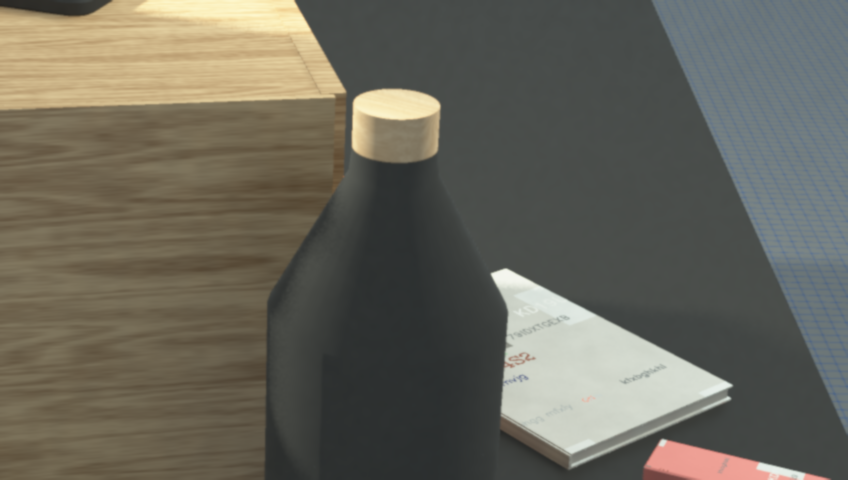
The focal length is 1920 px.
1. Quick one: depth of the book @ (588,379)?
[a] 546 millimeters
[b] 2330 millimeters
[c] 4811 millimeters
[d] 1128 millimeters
[d] 1128 millimeters
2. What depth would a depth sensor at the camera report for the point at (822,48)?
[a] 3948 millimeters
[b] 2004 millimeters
[a] 3948 millimeters
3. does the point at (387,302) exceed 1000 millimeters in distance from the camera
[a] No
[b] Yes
[a] No
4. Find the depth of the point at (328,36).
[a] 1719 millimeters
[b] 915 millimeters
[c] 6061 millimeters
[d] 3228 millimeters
[a] 1719 millimeters
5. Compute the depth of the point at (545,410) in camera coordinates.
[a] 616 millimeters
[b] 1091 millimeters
[b] 1091 millimeters
